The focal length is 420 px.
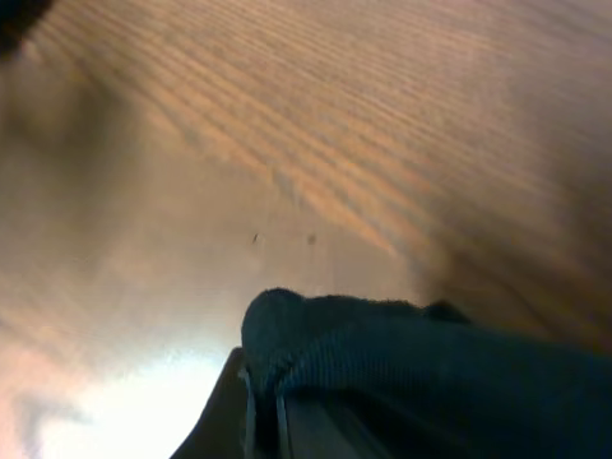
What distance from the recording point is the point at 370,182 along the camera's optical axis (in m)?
0.28

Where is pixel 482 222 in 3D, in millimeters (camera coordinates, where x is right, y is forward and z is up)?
(110, 271, 4)

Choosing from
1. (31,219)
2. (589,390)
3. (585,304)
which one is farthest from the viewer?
(31,219)

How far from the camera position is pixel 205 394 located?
25.8cm

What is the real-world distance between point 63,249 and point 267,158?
168mm

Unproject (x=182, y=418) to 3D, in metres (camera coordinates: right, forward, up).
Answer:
(-0.078, 0.256, -0.120)

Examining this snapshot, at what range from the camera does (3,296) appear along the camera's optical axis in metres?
0.29

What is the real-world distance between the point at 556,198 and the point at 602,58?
104 millimetres

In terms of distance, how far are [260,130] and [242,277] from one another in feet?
0.36

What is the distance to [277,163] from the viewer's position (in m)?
0.29

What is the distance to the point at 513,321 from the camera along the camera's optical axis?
255 millimetres

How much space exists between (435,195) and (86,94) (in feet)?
0.94

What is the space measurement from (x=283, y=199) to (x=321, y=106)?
0.07m

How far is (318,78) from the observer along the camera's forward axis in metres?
0.31

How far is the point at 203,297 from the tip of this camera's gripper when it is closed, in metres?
0.19

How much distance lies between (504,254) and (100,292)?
269 mm

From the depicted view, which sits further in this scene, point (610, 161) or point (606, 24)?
point (606, 24)

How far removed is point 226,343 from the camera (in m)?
0.27

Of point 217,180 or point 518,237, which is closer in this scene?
point 518,237

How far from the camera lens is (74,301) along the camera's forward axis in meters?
0.28

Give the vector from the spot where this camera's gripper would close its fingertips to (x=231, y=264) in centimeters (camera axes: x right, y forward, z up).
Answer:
(-4.1, 18.5, 1.1)

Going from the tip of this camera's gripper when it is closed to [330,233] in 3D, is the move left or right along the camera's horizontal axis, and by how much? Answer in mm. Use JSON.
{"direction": "right", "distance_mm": 26}

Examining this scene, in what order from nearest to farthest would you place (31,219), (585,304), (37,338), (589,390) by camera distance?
(589,390), (585,304), (37,338), (31,219)

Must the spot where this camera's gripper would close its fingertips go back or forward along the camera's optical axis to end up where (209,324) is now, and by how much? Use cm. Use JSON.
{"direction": "forward", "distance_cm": 17.5}

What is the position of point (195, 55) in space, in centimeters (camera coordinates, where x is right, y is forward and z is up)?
(-8.9, 32.6, 14.1)

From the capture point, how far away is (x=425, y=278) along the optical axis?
266 mm

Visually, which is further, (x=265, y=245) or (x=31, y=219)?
(x=31, y=219)
